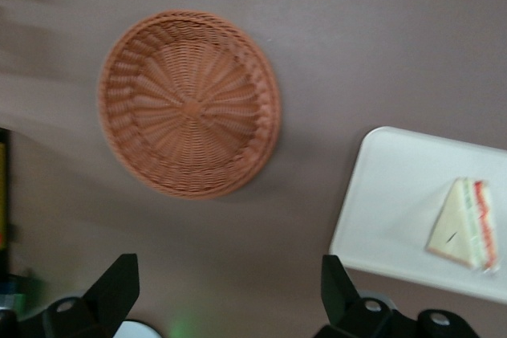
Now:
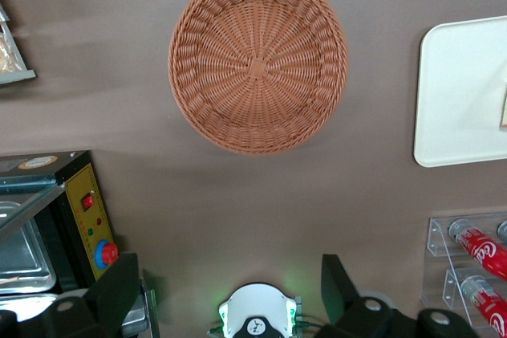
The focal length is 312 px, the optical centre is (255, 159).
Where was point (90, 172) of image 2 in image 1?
[0, 152]
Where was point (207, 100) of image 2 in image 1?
[135, 123]
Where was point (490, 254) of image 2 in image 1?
out of view
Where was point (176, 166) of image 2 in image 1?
[90, 175]
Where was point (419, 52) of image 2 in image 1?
[359, 147]
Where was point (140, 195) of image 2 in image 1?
[47, 192]
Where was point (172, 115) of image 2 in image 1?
[100, 124]
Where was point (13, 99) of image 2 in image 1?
out of view
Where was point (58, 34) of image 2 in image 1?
[11, 9]
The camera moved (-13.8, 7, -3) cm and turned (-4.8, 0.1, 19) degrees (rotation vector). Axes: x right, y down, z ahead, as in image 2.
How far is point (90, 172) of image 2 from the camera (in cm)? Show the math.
Match in image 1: (0, 152)
Lens distortion: small
With the camera's turn undone = (0, 152) rotated by (4.8, -0.1, -19) degrees = (8, 210)
Disparity in x = 8 - 90 = -82 px
Pixels from centre = 8 - 255 = -247 px
Depth = (focal length × move right - pixels from centre × move ahead) / disparity = (312 × (-13.8) - (-247) × (-3)) / (-82) = (-4305.6 - 741) / (-82) = -5046.6 / (-82) = 61.5 cm
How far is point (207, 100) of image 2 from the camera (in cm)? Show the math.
Match in image 1: (135, 123)
Lens distortion: small
With the camera's turn undone = (135, 123) rotated by (4.8, -0.1, -19) degrees = (124, 138)
Disparity in x = 124 - 207 = -83 px
Pixels from centre = 124 - 255 = -131 px
Depth = (focal length × move right - pixels from centre × move ahead) / disparity = (312 × (-13.8) - (-131) × (-3)) / (-83) = (-4305.6 - 393) / (-83) = -4698.6 / (-83) = 56.6 cm
